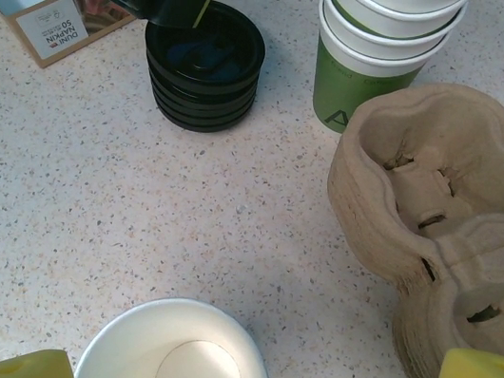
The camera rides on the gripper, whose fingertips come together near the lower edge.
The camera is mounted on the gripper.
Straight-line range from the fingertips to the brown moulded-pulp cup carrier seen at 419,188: 20.3 cm.
